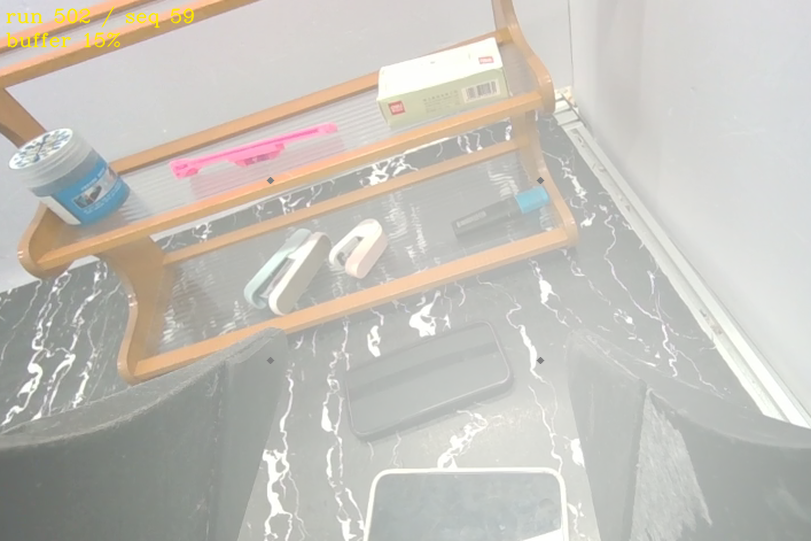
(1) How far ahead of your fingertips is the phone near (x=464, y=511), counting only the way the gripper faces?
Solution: 1.0 inches.
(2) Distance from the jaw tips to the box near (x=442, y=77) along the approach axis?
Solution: 12.7 inches.
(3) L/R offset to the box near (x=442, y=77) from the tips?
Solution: 0.2 inches right.
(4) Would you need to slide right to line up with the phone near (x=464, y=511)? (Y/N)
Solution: Y.
